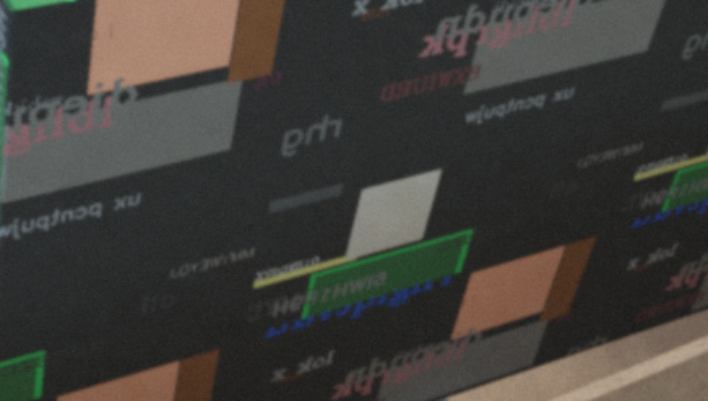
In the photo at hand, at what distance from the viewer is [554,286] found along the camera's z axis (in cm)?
53.7

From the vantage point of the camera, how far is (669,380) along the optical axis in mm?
402

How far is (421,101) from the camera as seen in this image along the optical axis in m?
0.44

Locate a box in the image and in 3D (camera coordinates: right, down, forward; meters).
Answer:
[372, 106], at (0.005, -0.024, 0.432)

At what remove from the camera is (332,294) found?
18.83 inches

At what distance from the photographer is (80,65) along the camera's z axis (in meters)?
0.37

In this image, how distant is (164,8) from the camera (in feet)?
1.23

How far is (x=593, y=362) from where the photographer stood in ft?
2.28

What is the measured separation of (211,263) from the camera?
17.38 inches

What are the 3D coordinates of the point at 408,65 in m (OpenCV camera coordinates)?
(0.014, -0.034, 0.429)
